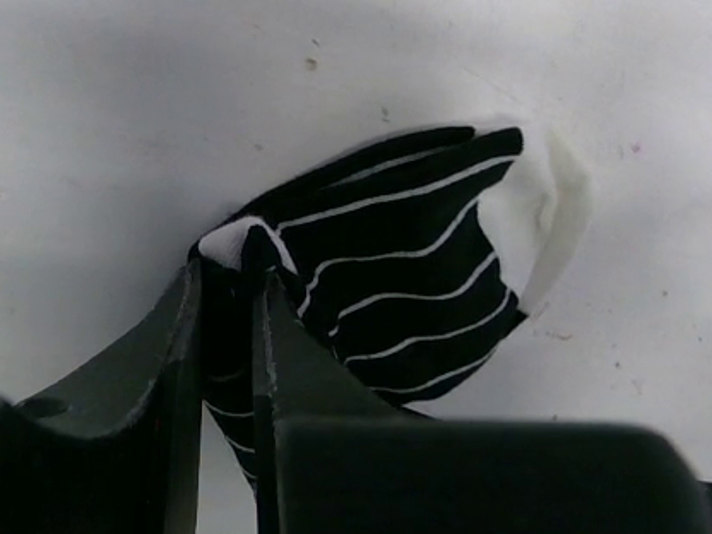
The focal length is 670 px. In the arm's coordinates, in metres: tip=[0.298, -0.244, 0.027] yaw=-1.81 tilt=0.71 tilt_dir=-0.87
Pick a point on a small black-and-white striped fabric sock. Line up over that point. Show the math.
Small black-and-white striped fabric sock: pixel (413, 249)
Where the gripper would land: (224, 276)
Offset right in the picture ~ 0.053 m
Offset up in the picture ~ -0.002 m
Picture right, in the arm's axes = (cos(yaw), sin(yaw)) = (cos(-1.81), sin(-1.81)) = (-0.237, -0.972)
Picture up, in the arm's axes = (-sin(yaw), cos(yaw)) = (0.972, -0.237)
Move = offset right * picture right + offset up * picture up = 0.053 * (-0.237, -0.972) + (-0.002) * (0.972, -0.237) = (-0.015, -0.051) m
Target = tip + move = (0.298, -0.244) + (-0.015, -0.051) = (0.283, -0.295) m
Length of the move = sqrt((-0.015)**2 + (-0.051)**2) = 0.053 m
Already lined up (within 0.02 m)? 0.053 >= 0.02, so no
